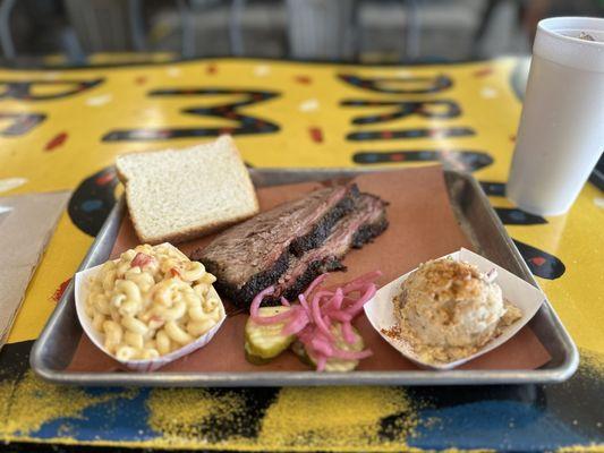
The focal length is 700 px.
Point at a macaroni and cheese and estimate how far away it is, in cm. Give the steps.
Pixel: (152, 302)
Opposite edges: (86, 313), (215, 292)
Size in pixels = √((215 - 86)² + (313 - 292)²) = 131 px
True size ≈ 8.1 cm
Distance = focal length × true size / size in pixels = 700 × 8.1 / 131 = 43.3 cm
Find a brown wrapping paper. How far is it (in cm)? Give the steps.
Pixel: (388, 255)
Opposite edges: (78, 347), (469, 248)
Size in pixels = √((469 - 78)² + (347 - 248)²) = 403 px
True size ≈ 31.0 cm
Distance = focal length × true size / size in pixels = 700 × 31.0 / 403 = 53.8 cm
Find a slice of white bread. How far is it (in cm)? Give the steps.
Pixel: (186, 190)
Opposite edges: (126, 197), (251, 184)
Size in pixels = √((251 - 126)² + (197 - 184)²) = 126 px
True size ≈ 10.4 cm
Distance = focal length × true size / size in pixels = 700 × 10.4 / 126 = 57.8 cm
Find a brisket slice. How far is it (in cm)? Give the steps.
Pixel: (273, 241)
Opposite edges: (217, 278), (357, 188)
Size in pixels = √((357 - 217)² + (278 - 188)²) = 166 px
True size ≈ 12.2 cm
Distance = focal length × true size / size in pixels = 700 × 12.2 / 166 = 51.4 cm
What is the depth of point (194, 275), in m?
0.455
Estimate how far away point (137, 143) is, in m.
0.714
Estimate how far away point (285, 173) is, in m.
0.613
